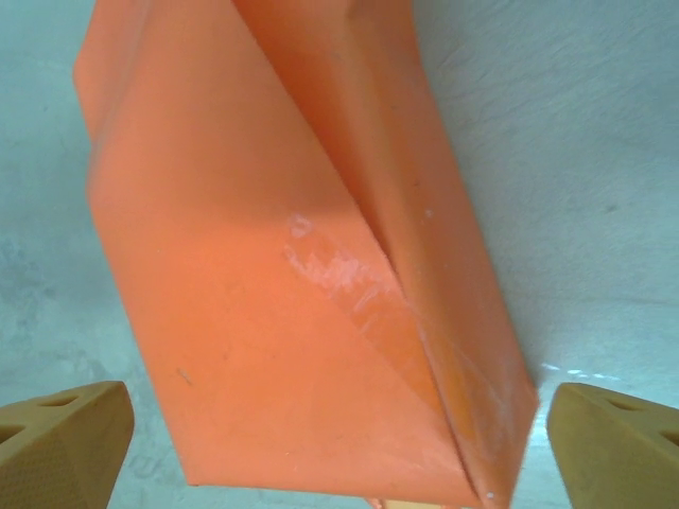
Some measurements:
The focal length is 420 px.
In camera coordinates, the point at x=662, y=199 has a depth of 0.143m.
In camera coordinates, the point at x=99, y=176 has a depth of 0.176m.
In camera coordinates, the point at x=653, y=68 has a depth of 0.138m.
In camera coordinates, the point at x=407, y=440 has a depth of 0.124m.
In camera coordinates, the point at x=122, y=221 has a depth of 0.173m.
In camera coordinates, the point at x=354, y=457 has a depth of 0.136m.
